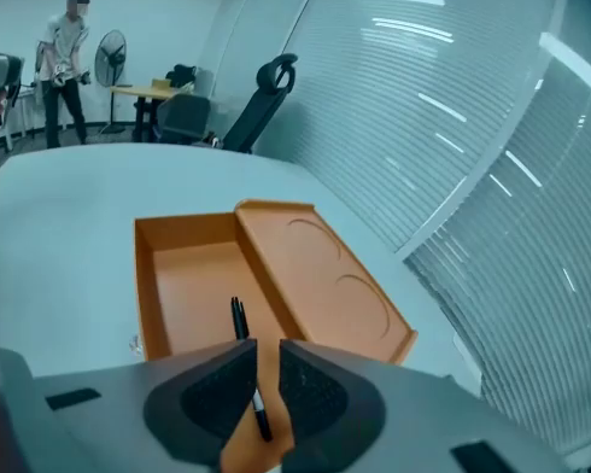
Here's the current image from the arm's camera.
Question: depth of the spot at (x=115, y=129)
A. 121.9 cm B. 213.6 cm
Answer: A. 121.9 cm

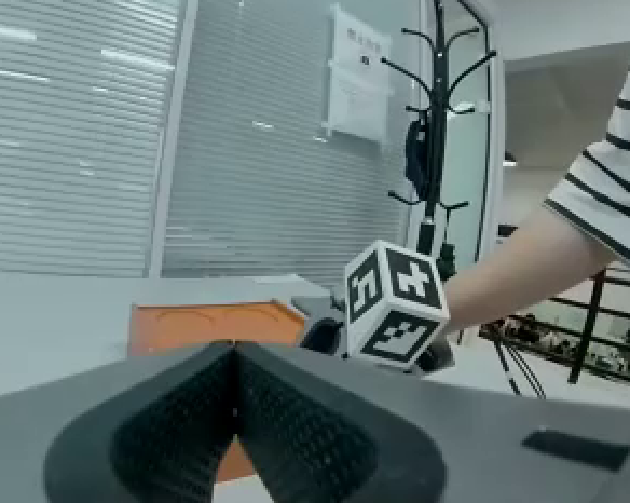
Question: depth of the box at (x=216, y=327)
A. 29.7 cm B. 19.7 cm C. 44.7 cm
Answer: C. 44.7 cm

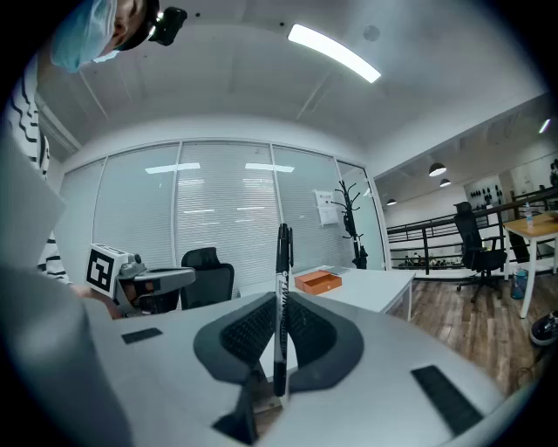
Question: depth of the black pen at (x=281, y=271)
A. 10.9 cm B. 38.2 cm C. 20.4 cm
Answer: A. 10.9 cm

